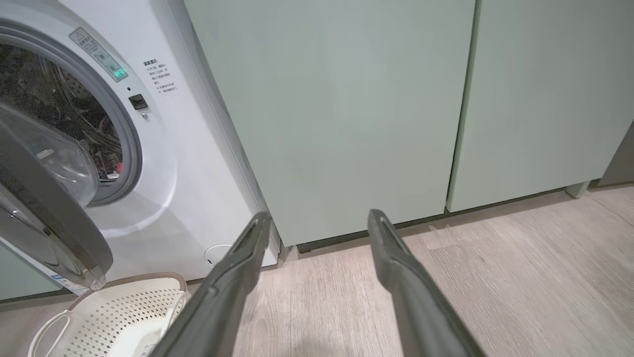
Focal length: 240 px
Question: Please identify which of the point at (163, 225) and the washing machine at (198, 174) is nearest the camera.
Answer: The washing machine at (198, 174).

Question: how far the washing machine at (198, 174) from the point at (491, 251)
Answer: 683mm.

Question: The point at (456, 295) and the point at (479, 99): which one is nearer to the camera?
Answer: The point at (479, 99).

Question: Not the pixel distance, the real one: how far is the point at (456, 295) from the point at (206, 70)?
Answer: 645mm.

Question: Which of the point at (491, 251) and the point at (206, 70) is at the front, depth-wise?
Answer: The point at (206, 70).

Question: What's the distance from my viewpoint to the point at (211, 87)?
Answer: 390mm.

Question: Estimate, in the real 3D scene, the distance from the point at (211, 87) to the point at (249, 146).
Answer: 113mm.

